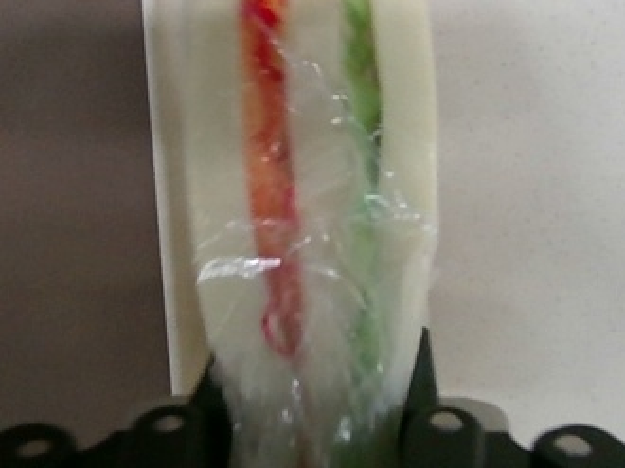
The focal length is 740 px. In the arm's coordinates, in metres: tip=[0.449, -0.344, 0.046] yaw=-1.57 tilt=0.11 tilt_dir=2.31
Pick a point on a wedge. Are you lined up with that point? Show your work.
Wedge: pixel (313, 235)
Going straight down, the gripper lands at: (329, 364)
Offset right in the picture ≈ 0.002 m
Offset up in the picture ≈ 0.041 m
Picture right, in the arm's axes = (cos(yaw), sin(yaw)) = (cos(-1.57), sin(-1.57)) = (0.001, -1.000)
Picture up, in the arm's axes = (-sin(yaw), cos(yaw)) = (1.000, 0.001)
Move = offset right * picture right + offset up * picture up = 0.002 * (0.001, -1.000) + 0.041 * (1.000, 0.001) = (0.041, -0.002) m
Target = tip + move = (0.449, -0.344) + (0.041, -0.002) = (0.490, -0.346) m
Distance to move = sqrt(0.041^2 + (-0.002)^2) = 0.041 m
Lined up (within 0.02 m)? 0.041 >= 0.02, so no
